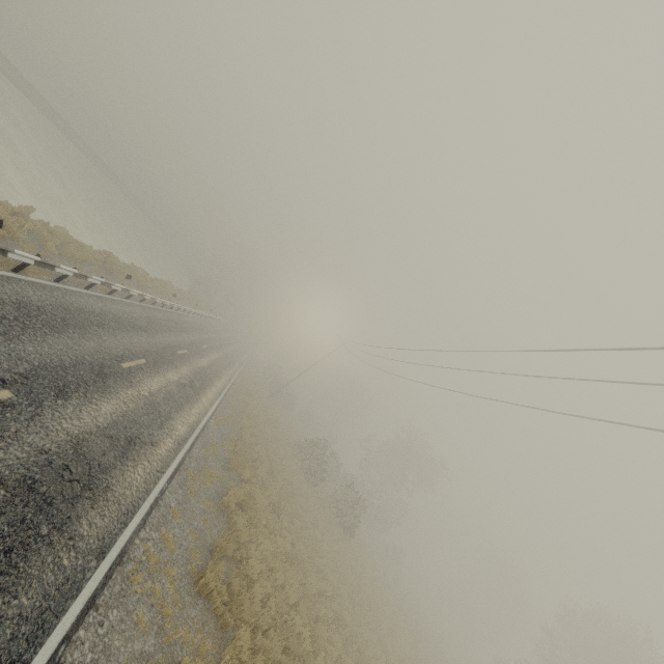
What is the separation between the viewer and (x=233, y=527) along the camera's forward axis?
10719 mm

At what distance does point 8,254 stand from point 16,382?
4.22m

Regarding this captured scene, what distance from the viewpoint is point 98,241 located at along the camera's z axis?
77.2ft

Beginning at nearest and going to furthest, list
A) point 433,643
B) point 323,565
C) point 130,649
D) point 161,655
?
point 130,649
point 161,655
point 323,565
point 433,643

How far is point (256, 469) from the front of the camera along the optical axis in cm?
1831

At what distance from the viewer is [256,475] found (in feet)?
54.8

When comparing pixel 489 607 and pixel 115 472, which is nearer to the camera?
pixel 115 472

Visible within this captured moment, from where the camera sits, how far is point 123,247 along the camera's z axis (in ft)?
98.2

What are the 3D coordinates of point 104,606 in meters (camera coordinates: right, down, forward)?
(-3.83, 4.61, 5.58)

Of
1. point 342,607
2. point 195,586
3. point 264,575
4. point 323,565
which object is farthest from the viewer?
point 323,565

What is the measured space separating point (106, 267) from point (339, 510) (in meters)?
23.6

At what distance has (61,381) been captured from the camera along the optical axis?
8.09 metres

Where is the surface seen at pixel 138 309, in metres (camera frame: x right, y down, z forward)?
(-10.52, -1.21, 18.05)

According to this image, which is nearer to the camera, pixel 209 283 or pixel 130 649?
pixel 130 649

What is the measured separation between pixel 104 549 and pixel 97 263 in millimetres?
16047

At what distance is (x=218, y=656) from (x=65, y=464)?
520 cm

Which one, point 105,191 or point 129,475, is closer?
point 129,475

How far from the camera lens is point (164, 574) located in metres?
7.28

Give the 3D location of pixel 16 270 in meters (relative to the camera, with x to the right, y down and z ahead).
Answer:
(-9.43, -1.84, 9.91)
